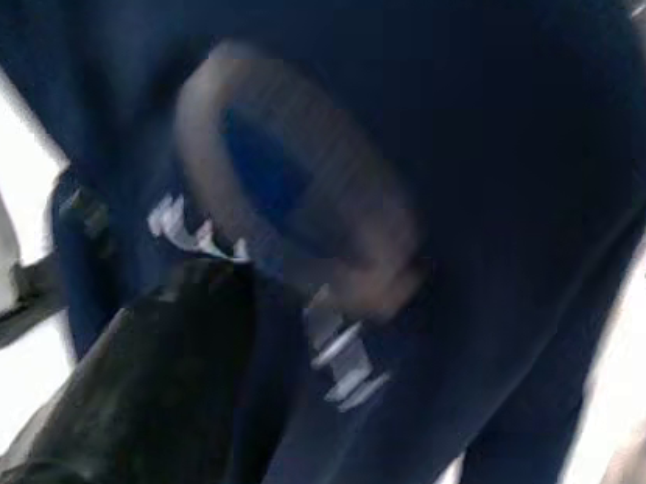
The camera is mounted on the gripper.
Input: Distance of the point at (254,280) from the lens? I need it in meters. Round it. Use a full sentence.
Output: The estimated depth of the point at (254,280) from the camera is 0.10 meters.
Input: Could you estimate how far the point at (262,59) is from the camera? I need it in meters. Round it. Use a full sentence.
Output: Measured from the camera, the point at (262,59) is 0.09 meters away.
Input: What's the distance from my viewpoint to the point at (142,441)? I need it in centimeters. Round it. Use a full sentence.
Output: The point at (142,441) is at a depth of 6 centimeters.
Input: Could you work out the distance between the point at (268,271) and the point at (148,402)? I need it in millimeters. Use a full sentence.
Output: The segment joining the point at (268,271) and the point at (148,402) has a length of 39 millimeters.
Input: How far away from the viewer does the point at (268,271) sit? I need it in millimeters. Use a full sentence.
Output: The point at (268,271) has a depth from the camera of 101 millimeters.
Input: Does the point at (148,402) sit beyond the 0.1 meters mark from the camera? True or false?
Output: false
